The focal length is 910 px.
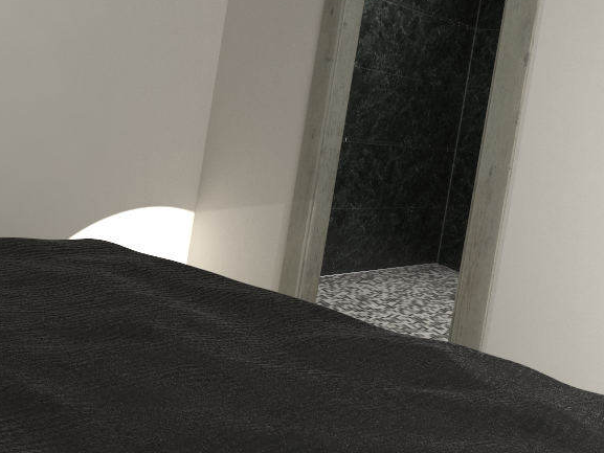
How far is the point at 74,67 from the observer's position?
17.1 ft

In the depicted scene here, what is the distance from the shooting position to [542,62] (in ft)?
13.3

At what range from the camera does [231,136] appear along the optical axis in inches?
229

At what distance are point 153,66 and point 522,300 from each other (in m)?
2.66

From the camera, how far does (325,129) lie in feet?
17.0

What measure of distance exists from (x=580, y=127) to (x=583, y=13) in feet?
1.71

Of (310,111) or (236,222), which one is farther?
(236,222)

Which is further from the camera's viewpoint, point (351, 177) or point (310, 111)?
point (351, 177)

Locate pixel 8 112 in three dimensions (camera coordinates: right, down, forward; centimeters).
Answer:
(-142, -58, 500)

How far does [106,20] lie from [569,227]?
2.81m

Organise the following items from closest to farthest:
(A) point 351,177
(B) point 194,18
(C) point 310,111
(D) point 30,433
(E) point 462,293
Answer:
1. (D) point 30,433
2. (E) point 462,293
3. (C) point 310,111
4. (B) point 194,18
5. (A) point 351,177

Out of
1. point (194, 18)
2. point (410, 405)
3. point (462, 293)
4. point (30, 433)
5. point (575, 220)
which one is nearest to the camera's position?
point (30, 433)

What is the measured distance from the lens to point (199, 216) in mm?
6050

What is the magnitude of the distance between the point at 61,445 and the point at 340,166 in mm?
5572

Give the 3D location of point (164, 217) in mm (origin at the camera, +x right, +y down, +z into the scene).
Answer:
(-802, -67, 5915)

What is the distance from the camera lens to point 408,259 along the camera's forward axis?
8.10 metres

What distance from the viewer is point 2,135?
5.01 metres

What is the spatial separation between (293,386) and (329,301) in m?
4.38

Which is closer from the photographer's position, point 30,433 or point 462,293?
point 30,433

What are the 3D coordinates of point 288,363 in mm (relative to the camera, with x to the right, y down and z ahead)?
(-25, 312, 2193)

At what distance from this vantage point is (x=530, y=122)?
13.5 feet

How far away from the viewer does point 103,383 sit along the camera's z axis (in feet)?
6.31

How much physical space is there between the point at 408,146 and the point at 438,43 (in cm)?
94
